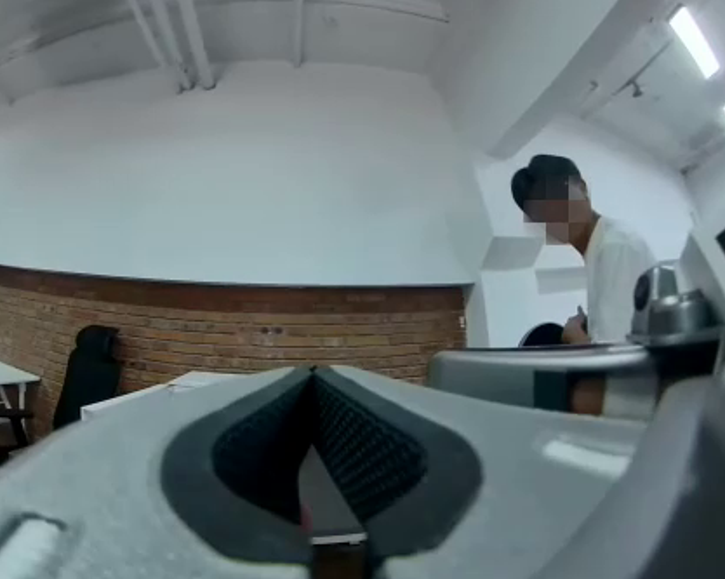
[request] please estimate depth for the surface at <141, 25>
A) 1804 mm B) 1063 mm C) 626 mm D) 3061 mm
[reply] C
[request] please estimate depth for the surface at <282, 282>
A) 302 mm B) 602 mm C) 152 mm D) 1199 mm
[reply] D
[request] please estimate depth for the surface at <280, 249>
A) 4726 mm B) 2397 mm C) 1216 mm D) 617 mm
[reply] C
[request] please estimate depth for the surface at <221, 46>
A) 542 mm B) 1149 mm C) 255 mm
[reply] B
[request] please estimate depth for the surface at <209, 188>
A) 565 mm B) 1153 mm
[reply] B
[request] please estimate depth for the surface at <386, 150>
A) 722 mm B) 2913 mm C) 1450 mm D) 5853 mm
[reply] C
